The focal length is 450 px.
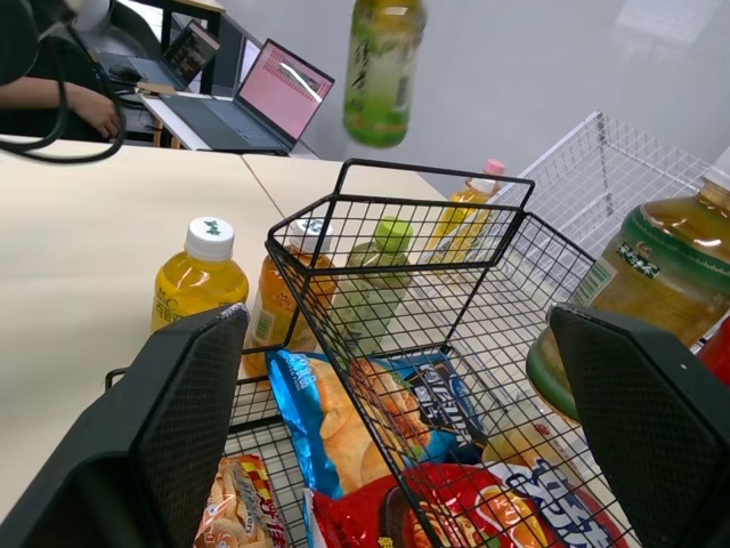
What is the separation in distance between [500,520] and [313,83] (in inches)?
44.43

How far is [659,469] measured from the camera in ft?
0.214

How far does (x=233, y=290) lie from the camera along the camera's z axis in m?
0.314

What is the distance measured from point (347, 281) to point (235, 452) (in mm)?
160

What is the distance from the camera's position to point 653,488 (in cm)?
6.7

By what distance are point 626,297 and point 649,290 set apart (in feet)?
0.036

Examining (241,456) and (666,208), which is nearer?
(666,208)

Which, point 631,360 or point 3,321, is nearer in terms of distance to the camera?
point 631,360

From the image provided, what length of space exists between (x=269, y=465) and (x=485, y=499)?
0.162 metres

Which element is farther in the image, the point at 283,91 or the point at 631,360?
the point at 283,91

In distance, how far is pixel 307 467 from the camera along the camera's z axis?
26.9 centimetres

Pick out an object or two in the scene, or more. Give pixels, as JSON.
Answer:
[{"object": "laptop", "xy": [281, 103]}]

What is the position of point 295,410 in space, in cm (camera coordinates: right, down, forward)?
(-4.8, 8.9, 29.8)

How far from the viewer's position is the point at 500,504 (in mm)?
281

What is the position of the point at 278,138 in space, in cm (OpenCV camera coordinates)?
(-23.9, -37.2, 118.9)

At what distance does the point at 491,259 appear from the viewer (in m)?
0.410

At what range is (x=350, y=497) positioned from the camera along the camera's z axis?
0.835 feet

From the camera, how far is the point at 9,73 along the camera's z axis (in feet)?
0.771
